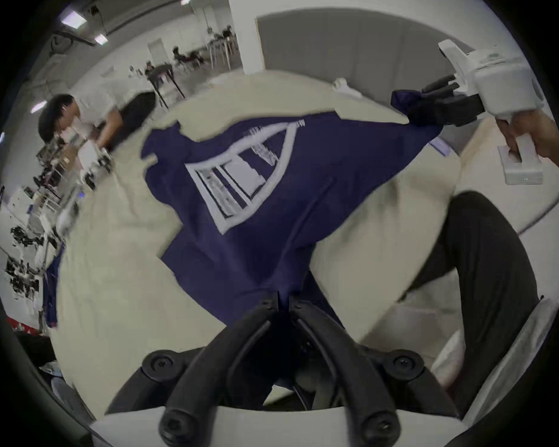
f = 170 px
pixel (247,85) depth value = 614 millimetres
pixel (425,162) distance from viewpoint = 312 millimetres
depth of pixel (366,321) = 196 millimetres
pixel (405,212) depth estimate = 261 millimetres
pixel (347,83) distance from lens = 503 millimetres
